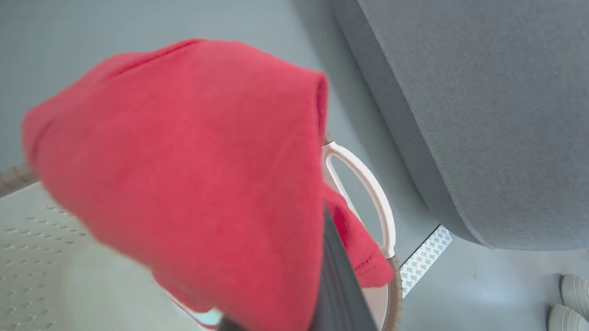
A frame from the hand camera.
- At what distance from the camera does the spot at pixel column 340, row 107 appear, in inches? Use a full sentence.
- The camera sees the spot at pixel column 340, row 107 at a depth of 15.8 in.
- please estimate depth for the spot at pixel column 372, row 67
Answer in inches. Use a full sentence.
- From the lens, the spot at pixel column 372, row 67 is about 12.9 in away.
- Please report the distance between the lens and the spot at pixel column 503, row 19. Answer in inches. Use a full sentence.
- From where the picture was taken, the spot at pixel column 503, row 19 is about 8.1 in away.
